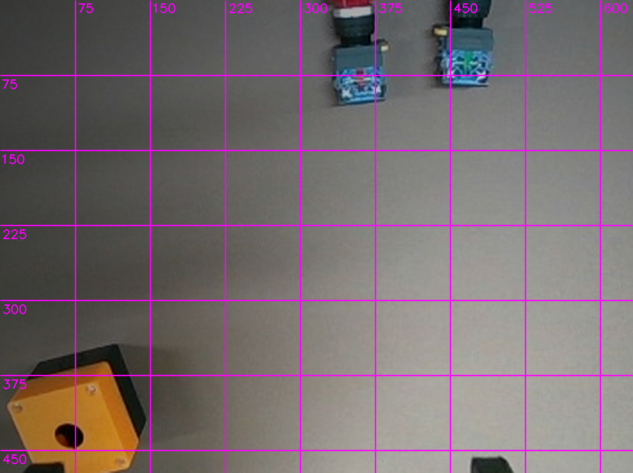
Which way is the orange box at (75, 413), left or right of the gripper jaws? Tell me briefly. From what I can see, left.
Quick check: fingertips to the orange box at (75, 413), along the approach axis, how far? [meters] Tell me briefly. Approx. 0.335m.
